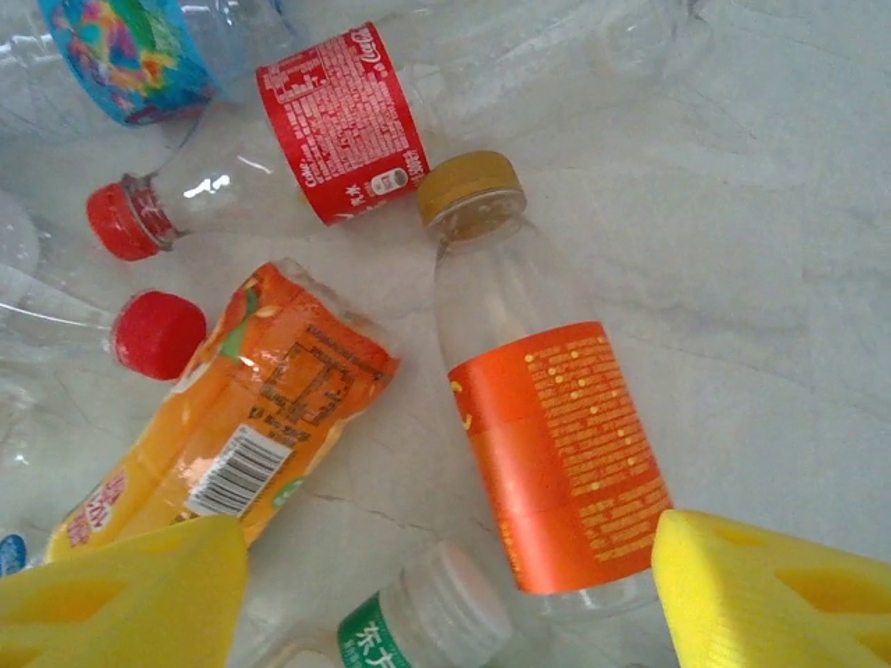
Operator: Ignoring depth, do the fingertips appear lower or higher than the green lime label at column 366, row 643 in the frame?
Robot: Higher
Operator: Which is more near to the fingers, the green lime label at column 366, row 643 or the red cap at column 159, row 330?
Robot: The green lime label
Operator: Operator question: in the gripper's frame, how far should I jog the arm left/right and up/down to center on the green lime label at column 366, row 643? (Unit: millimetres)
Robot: Left by 25 mm; down by 96 mm
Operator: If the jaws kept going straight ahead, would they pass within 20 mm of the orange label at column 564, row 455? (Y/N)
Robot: N
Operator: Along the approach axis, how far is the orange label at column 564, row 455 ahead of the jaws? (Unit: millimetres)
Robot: 63 mm
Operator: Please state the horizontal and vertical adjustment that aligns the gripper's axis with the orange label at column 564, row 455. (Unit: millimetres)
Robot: Right by 36 mm; down by 32 mm
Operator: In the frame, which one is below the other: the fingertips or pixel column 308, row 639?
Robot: Pixel column 308, row 639
